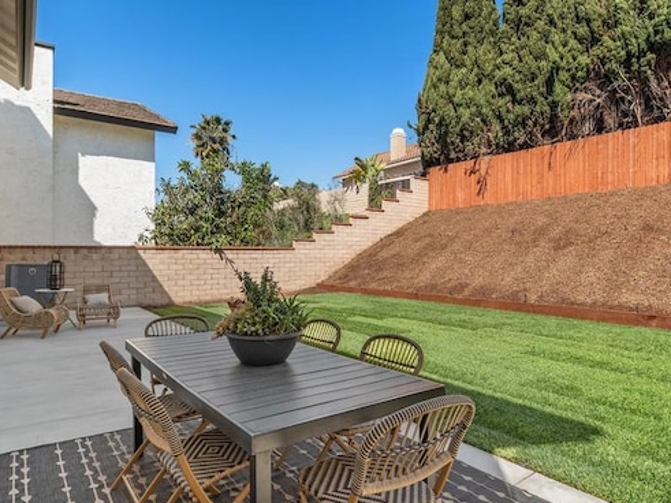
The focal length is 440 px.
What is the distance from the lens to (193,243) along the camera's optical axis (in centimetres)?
1476

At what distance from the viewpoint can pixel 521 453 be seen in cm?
291

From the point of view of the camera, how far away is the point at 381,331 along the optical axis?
23.0 feet

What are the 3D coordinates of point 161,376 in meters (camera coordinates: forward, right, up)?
(2.46, -0.95, -0.69)

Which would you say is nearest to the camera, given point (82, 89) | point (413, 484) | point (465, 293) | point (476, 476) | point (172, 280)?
point (413, 484)

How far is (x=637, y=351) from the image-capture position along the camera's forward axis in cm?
533

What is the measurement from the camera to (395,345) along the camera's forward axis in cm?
294

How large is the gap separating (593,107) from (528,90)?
1.94 metres

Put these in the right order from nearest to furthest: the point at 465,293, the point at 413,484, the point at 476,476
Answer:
the point at 413,484 < the point at 476,476 < the point at 465,293

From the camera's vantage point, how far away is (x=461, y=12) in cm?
1636

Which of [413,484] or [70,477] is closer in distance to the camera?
[413,484]

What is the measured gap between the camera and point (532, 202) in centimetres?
1267

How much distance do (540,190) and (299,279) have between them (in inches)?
300

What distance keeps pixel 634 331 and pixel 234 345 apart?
20.9 ft

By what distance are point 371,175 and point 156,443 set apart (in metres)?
23.1

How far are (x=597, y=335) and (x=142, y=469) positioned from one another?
6002 mm

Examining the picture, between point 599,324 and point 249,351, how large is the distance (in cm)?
660

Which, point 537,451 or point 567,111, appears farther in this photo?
point 567,111

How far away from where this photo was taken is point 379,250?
14.5m

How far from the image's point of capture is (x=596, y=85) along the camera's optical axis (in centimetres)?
1275

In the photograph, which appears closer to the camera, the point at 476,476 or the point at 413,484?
the point at 413,484

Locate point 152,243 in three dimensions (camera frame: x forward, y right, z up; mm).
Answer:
(15547, -6343, 264)

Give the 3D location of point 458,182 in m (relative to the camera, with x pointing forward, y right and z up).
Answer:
(15.13, 4.23, 2.37)
